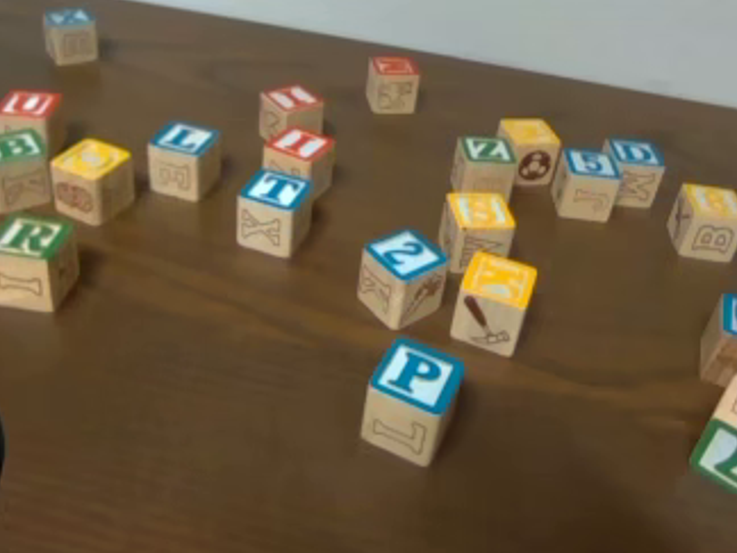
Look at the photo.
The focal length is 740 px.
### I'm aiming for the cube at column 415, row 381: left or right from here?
right

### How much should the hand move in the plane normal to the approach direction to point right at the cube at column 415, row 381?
right: 1.7 cm and down: 11.4 cm

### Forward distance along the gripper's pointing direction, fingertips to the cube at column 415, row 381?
around 14.7 cm

